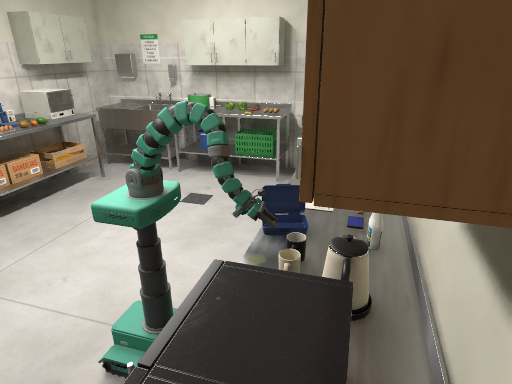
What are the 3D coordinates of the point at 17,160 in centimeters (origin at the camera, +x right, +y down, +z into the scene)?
(-268.3, -35.4, 388.9)

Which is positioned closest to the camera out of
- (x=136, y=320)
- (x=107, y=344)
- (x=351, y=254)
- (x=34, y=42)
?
(x=351, y=254)

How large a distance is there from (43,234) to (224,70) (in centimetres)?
322.2

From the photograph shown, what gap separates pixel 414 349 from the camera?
96.4 centimetres

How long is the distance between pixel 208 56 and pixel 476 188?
487.4 centimetres

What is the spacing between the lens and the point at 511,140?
33.1 cm

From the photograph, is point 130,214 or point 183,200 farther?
point 183,200

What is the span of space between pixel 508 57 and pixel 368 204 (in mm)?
187

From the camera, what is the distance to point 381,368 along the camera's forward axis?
907mm

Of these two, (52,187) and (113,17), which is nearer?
(52,187)

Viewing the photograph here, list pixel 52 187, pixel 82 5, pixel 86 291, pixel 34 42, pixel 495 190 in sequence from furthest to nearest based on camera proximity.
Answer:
pixel 82 5, pixel 52 187, pixel 34 42, pixel 86 291, pixel 495 190

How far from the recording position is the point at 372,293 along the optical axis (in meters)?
1.187

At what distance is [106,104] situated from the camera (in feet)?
19.113

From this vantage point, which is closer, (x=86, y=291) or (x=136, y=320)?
(x=136, y=320)

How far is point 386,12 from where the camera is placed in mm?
323

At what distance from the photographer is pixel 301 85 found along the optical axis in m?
4.860

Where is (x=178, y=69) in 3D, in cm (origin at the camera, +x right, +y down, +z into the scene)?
(-118.9, -187.9, 530.2)

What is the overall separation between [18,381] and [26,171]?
2798 mm

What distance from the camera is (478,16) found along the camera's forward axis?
0.304 metres

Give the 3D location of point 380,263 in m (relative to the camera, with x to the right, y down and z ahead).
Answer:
(0.488, 0.280, 1.354)

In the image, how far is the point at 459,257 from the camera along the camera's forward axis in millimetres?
823

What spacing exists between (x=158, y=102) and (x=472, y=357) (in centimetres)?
558.9

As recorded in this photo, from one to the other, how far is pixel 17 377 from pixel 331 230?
191.4 cm
